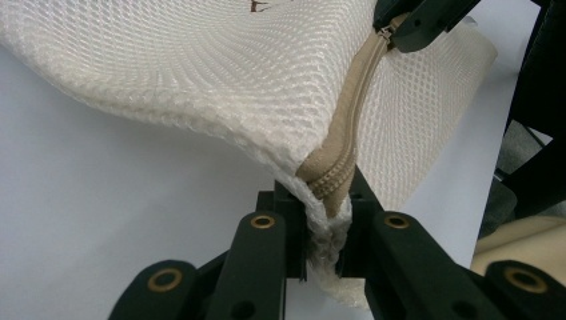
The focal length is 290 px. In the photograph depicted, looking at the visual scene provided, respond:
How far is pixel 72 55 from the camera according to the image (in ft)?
0.334

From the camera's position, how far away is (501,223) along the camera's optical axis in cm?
23.1

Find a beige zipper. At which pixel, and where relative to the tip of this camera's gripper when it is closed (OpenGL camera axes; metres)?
(350, 126), offset (0.010, 0.017, 0.030)

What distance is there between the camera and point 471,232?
0.161 m

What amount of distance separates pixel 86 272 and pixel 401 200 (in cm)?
13.9

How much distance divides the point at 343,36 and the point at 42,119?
128 millimetres

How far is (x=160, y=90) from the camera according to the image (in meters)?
0.082

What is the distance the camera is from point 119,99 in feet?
0.291

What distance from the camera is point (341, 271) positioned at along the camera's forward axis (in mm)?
79

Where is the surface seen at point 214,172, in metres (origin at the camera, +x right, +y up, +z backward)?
(-0.030, -0.005, -0.126)

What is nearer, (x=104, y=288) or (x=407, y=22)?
(x=104, y=288)

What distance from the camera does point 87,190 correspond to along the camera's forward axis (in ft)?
0.368

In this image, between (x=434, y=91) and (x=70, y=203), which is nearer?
(x=70, y=203)

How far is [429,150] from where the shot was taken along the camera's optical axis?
0.551 feet

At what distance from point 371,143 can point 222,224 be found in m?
0.079

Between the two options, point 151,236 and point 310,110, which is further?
point 151,236

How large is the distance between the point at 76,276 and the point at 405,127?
0.531ft

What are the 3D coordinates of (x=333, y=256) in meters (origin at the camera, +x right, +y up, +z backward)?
(0.014, -0.027, -0.081)
